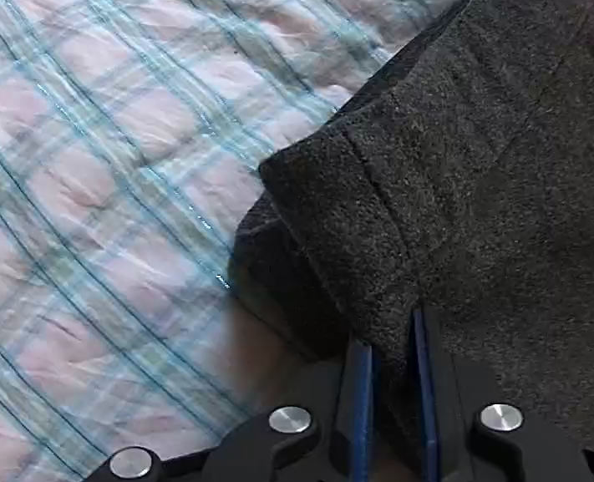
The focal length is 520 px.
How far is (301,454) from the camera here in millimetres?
75

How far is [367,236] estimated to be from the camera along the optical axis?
11.4cm

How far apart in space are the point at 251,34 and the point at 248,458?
0.489 feet

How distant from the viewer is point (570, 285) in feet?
0.49

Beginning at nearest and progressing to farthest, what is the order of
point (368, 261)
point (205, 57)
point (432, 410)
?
point (432, 410) → point (368, 261) → point (205, 57)

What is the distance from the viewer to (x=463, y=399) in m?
0.08

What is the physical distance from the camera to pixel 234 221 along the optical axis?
0.497 ft

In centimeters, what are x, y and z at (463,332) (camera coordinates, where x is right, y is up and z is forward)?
(4.3, -2.5, 12.8)

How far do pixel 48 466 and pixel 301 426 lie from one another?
83mm

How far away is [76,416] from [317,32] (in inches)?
6.07

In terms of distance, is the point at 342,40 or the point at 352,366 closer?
the point at 352,366

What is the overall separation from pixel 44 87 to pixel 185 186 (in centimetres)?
5.5

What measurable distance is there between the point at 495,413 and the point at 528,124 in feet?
0.35

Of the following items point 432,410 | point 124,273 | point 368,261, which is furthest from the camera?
point 124,273

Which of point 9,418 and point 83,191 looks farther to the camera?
point 83,191

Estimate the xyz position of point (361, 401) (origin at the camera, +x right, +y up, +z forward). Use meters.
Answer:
(0.010, -0.027, 0.084)

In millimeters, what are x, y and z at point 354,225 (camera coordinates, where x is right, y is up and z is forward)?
(13, 4, 114)

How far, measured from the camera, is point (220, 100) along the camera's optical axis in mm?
164

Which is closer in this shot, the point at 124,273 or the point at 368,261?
the point at 368,261

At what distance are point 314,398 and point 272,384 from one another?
2.26 inches

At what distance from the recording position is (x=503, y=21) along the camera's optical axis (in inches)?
6.06

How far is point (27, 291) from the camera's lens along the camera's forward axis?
0.12 meters

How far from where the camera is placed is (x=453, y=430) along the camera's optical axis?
0.07 m
